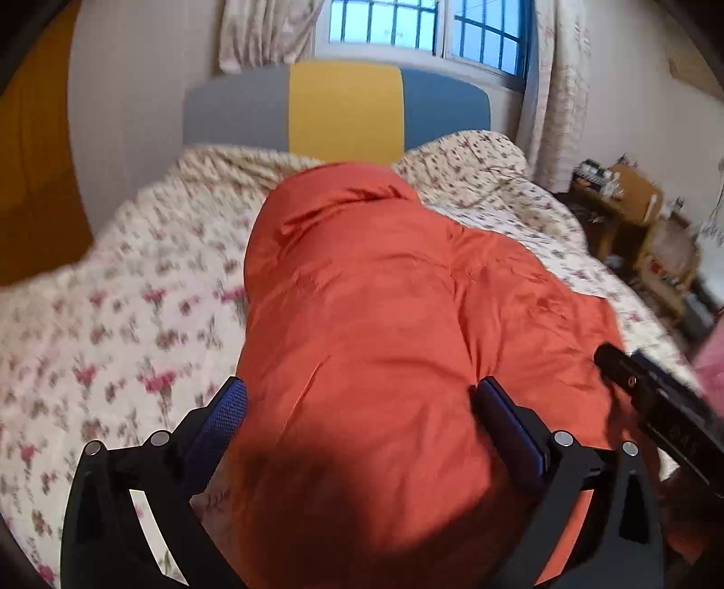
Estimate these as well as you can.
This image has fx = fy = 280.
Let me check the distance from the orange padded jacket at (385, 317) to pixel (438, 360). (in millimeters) ~29 mm
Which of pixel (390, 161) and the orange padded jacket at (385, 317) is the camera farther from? pixel (390, 161)
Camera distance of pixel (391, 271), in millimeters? ~137 mm
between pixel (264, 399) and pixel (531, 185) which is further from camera pixel (531, 185)
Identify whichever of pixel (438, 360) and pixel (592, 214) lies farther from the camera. pixel (592, 214)
